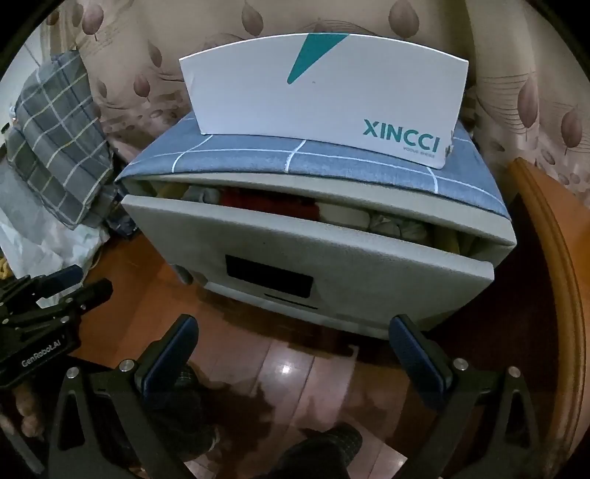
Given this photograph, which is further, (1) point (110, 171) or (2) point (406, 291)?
(1) point (110, 171)

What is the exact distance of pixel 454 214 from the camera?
0.504 ft

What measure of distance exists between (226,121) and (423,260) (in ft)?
0.802

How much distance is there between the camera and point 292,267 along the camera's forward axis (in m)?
0.223

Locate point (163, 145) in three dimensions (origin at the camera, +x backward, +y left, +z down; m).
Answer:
(-0.244, 0.174, -0.140)

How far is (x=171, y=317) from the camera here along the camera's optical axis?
0.572m

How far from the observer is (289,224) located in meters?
0.185

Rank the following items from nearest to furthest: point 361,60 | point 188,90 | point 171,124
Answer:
1. point 361,60
2. point 188,90
3. point 171,124

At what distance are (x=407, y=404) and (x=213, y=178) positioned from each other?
603 millimetres

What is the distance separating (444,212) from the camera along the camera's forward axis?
0.509 feet

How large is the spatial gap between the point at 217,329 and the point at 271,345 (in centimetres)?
15.3

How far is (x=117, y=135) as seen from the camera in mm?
559

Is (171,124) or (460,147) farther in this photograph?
(171,124)

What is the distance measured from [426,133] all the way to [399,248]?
0.106 metres

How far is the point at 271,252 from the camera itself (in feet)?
0.696

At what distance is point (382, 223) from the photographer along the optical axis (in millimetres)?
264

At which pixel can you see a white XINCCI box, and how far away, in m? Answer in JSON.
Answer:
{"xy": [325, 88], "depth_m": 0.159}

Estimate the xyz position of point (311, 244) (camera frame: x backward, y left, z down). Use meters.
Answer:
(-0.185, -0.014, -0.005)
